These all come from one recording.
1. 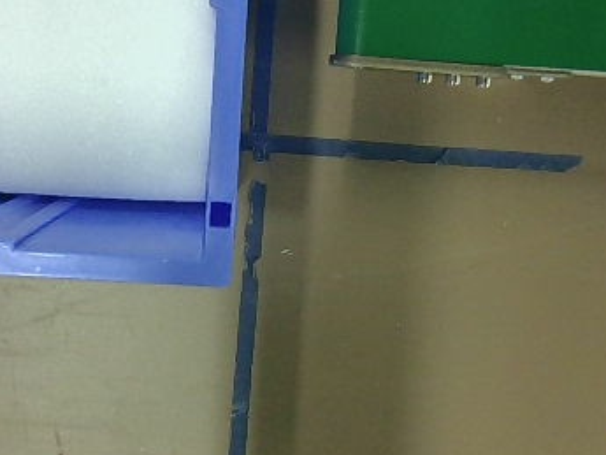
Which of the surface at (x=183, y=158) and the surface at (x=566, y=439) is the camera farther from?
the surface at (x=566, y=439)
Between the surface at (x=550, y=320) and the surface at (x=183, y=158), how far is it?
233 millimeters
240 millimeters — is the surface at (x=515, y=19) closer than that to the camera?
no
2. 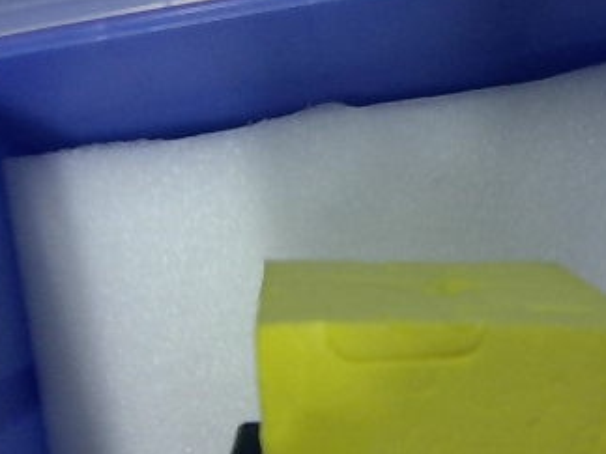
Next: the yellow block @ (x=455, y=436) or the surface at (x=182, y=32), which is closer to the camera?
the yellow block @ (x=455, y=436)
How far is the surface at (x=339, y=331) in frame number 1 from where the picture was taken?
472 millimeters
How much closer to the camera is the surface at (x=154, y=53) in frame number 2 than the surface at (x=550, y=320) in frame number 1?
283 millimeters
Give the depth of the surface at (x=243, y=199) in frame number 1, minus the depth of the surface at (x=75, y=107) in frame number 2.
239 millimeters
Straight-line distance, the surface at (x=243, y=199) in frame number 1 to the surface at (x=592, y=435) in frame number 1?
252 millimeters
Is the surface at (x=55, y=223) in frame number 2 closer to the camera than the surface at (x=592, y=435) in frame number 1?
yes
